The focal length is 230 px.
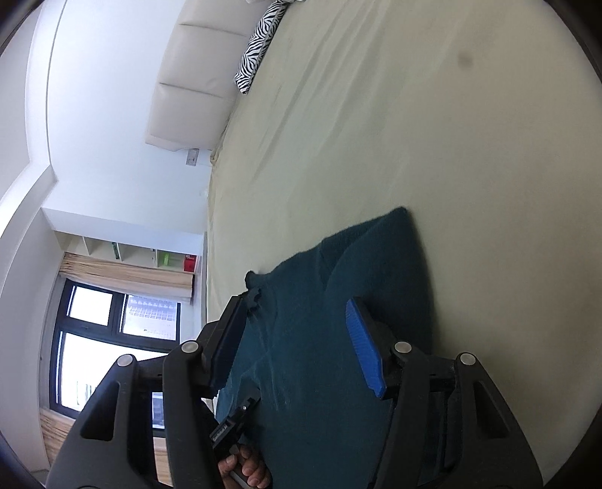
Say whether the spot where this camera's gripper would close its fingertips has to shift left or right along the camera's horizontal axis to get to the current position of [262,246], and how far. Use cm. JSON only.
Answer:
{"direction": "left", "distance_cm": 5.5}

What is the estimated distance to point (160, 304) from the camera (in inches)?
94.17

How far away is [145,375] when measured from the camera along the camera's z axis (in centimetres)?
6.0

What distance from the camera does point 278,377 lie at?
25.8 centimetres

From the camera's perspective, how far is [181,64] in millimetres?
1045

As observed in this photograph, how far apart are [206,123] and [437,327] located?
5.918ft

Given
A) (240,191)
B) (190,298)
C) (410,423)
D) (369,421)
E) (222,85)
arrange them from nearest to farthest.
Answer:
(410,423) < (369,421) < (240,191) < (222,85) < (190,298)

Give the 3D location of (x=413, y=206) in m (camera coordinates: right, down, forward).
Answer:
(0.079, -0.024, 0.140)

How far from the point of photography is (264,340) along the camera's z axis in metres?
0.315

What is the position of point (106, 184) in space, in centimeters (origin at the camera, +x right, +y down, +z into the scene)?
(-194.1, -59.4, 177.1)

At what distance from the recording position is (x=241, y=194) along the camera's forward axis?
0.591 m

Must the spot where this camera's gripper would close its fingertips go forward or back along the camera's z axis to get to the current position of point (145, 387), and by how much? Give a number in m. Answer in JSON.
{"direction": "back", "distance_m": 0.071}

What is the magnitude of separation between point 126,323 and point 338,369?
9.452 feet

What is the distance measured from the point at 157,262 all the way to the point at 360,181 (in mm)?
2725

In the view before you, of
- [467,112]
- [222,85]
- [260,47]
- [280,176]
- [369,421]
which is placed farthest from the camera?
[222,85]

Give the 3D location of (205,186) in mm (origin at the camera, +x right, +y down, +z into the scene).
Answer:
(-861, -545, 2109)

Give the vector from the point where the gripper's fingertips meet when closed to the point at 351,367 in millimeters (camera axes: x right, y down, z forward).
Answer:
(44, 62, 32)

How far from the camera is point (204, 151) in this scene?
1.860m

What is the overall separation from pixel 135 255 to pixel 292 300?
2760 millimetres

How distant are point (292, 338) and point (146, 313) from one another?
2762 mm

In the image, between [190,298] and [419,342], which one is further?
[190,298]

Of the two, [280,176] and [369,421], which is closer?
[369,421]

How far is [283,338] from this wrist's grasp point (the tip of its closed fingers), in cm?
15.8

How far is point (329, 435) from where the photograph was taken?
156mm

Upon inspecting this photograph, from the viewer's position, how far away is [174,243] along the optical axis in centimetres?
213.5

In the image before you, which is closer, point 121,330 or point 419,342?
point 419,342

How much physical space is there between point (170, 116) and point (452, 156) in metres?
1.862
